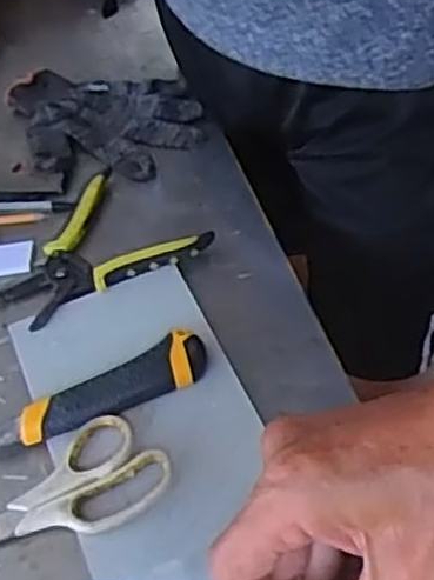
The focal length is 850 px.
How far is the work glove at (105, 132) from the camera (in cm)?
80.4
